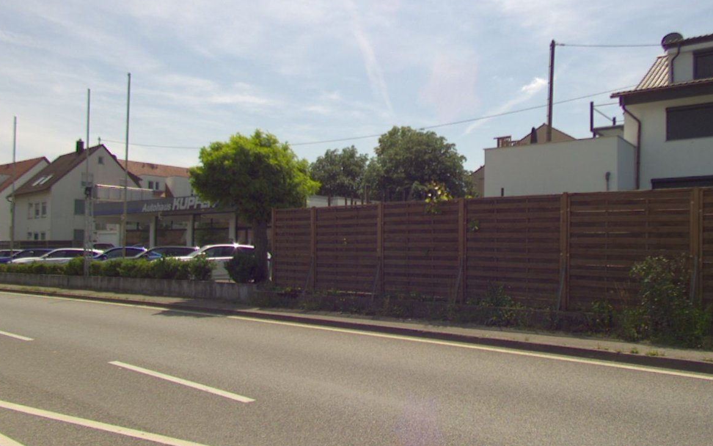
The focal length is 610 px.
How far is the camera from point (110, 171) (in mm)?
61327

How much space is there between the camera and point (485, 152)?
76.8 feet

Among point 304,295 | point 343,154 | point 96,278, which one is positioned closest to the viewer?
point 304,295

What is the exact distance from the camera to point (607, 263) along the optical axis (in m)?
9.13

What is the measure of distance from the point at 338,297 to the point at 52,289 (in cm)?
1488

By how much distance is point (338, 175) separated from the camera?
59659 millimetres

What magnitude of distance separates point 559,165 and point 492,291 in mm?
12649

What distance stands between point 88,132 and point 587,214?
63.8 feet

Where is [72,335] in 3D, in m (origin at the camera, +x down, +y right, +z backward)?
(1.88, -4.91, -10.56)

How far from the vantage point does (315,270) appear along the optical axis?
1318 cm

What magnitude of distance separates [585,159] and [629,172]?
1.89 metres

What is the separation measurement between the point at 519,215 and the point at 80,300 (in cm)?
1358

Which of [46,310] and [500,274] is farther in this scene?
[46,310]

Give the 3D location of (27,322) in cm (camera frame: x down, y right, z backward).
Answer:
(199, -671, -1251)

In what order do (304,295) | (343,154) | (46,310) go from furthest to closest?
(343,154)
(46,310)
(304,295)

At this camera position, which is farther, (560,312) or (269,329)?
(269,329)

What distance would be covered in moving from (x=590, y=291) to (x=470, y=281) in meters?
2.11

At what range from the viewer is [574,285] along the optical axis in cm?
950

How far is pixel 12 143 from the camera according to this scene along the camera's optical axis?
27.4 meters

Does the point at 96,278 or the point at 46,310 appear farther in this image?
the point at 96,278

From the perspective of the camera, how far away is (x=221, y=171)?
49.5ft

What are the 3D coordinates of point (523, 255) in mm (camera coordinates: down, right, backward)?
(516, 2769, -10053)

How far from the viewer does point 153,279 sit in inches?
713
